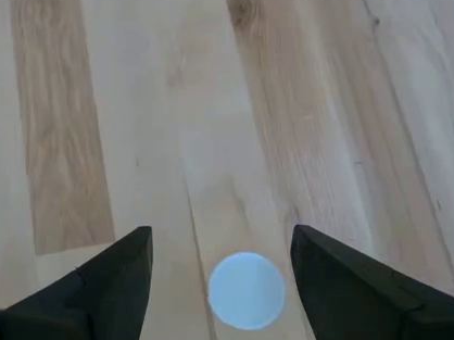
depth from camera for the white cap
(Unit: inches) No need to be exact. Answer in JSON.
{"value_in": 5}

